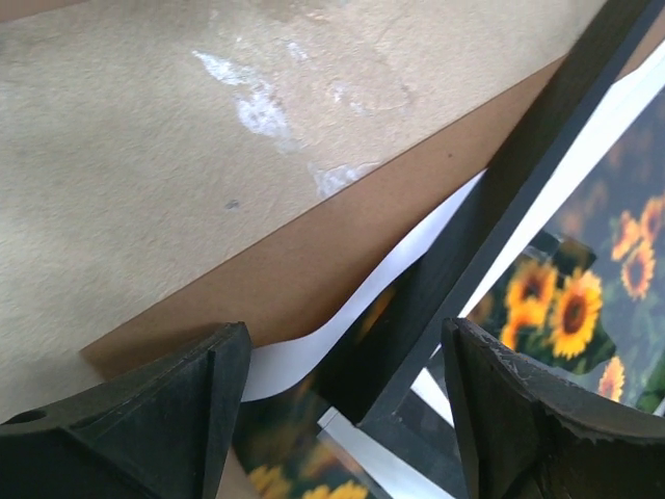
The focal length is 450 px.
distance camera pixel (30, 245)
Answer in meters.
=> 0.124
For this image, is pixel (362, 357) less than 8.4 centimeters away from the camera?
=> Nope.
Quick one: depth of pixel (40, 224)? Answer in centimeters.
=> 12.4
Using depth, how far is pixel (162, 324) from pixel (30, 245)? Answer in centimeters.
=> 4.2
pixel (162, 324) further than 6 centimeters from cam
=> Yep.
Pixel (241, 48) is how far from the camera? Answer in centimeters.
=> 14.1
